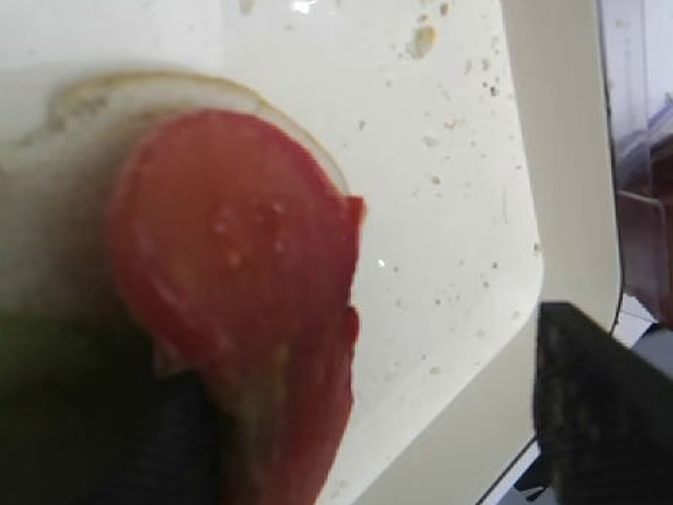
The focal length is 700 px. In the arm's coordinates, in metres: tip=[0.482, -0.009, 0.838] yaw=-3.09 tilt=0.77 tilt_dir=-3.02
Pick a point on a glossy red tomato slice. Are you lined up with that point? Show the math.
Glossy red tomato slice: pixel (235, 235)
Where the gripper would land, going straight down: (242, 271)
Error right in the picture ≈ -0.024 m
Error up in the picture ≈ 0.025 m
Picture right, in the arm's axes = (cos(yaw), sin(yaw)) = (cos(-3.09), sin(-3.09)) = (-0.999, -0.052)
Picture up, in the arm's axes = (-sin(yaw), cos(yaw)) = (0.052, -0.999)
Move = error right · picture right + error up · picture up = -0.024 · (-0.999, -0.052) + 0.025 · (0.052, -0.999) = (0.025, -0.024) m
New position = tip + move = (0.482, -0.009) + (0.025, -0.024) = (0.507, -0.033) m
Distance to move = √(0.025² + (-0.024)²) = 0.035 m
Lined up (within 0.02 m)? 0.035 ≥ 0.02, so no
